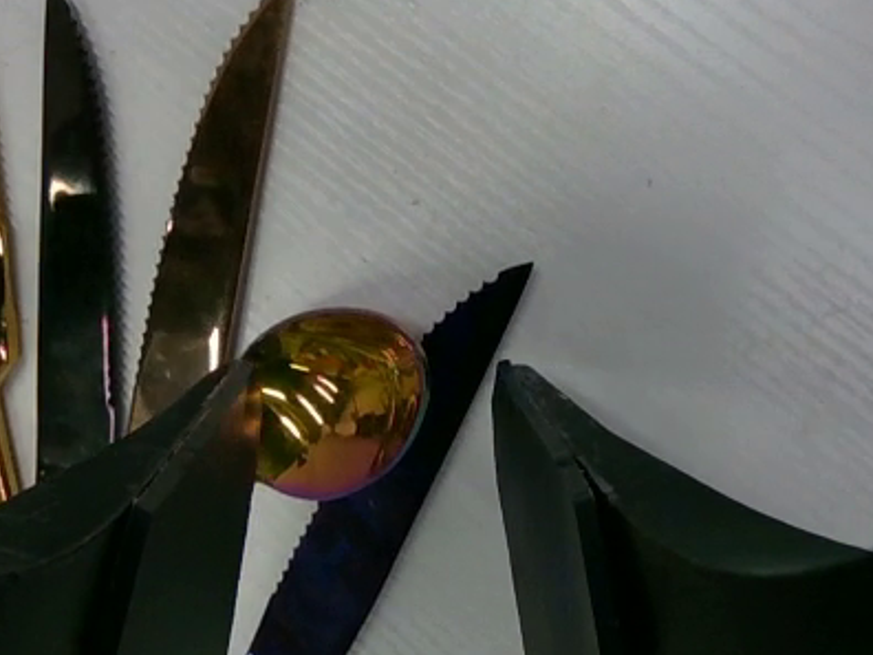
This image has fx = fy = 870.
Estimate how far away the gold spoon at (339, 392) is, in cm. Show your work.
True span ≈ 3.3 cm
Endpoints: (330, 309), (350, 490)
Span in pixels = √((350 − 330)² + (490 − 309)²) = 182 px
Depth = focal length × true span / span in pixels = 870 × 3.3 / 182 = 15.8 cm
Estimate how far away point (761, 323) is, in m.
0.14
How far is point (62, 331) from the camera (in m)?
0.18
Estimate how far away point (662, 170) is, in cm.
14.6
